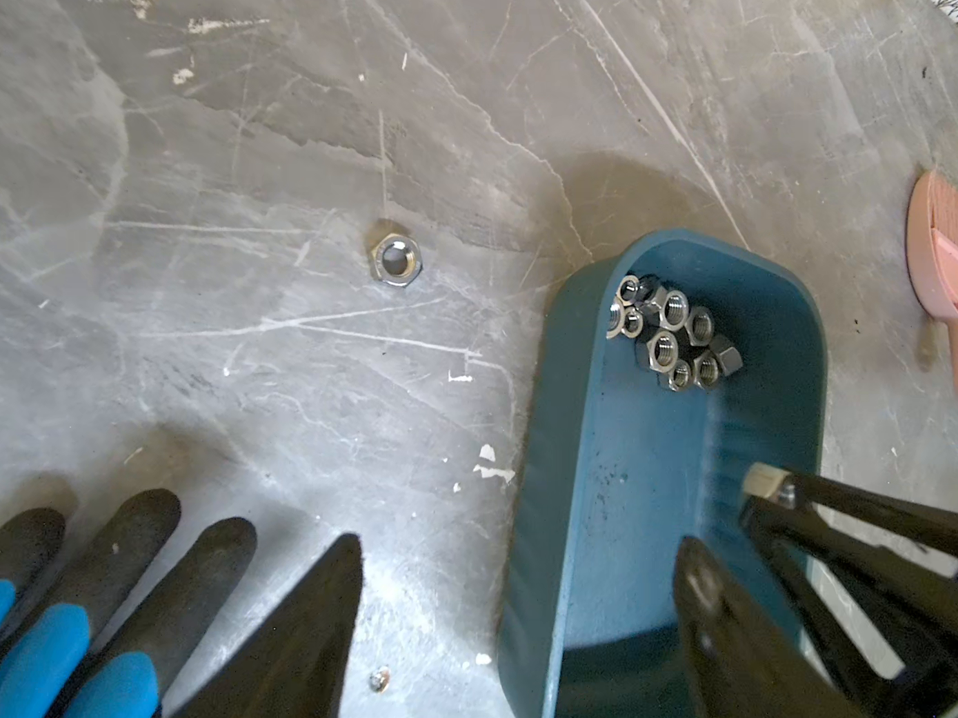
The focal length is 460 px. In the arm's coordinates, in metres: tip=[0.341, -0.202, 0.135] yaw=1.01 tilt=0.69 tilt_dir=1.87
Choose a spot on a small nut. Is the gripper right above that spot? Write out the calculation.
Small nut: at (674, 379)
Where the gripper would land: (375, 429)
Error right in the image ≈ 0.184 m
Error up in the image ≈ 0.009 m
Image right, in the arm's axes = (cos(yaw), sin(yaw)) = (cos(1.01), sin(1.01)) = (0.532, 0.847)
Image up, in the arm's axes = (-sin(yaw), cos(yaw)) = (-0.847, 0.532)
Move = error right × image right + error up × image up = 0.184 × (0.532, 0.847) + 0.009 × (-0.847, 0.532) = (0.090, 0.161) m
Target = tip + move = (0.341, -0.202) + (0.090, 0.161) = (0.431, -0.041) m
Length of the move = √(0.090² + 0.161²) = 0.184 m
Lined up (within 0.02 m)? 0.184 ≥ 0.02, so no
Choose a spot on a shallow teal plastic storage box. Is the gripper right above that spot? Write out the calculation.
Shallow teal plastic storage box: at (638, 454)
Where the gripper would land: (375, 429)
Error right in the image ≈ 0.155 m
Error up in the image ≈ -0.031 m
Image right, in the arm's axes = (cos(yaw), sin(yaw)) = (cos(1.01), sin(1.01)) = (0.532, 0.847)
Image up, in the arm's axes = (-sin(yaw), cos(yaw)) = (-0.847, 0.532)
Move = error right × image right + error up × image up = 0.155 × (0.532, 0.847) + (-0.031) × (-0.847, 0.532) = (0.109, 0.115) m
Target = tip + move = (0.341, -0.202) + (0.109, 0.115) = (0.450, -0.087) m
Length of the move = √(0.109² + 0.115²) = 0.158 m
Lined up (within 0.02 m)? 0.158 ≥ 0.02, so no
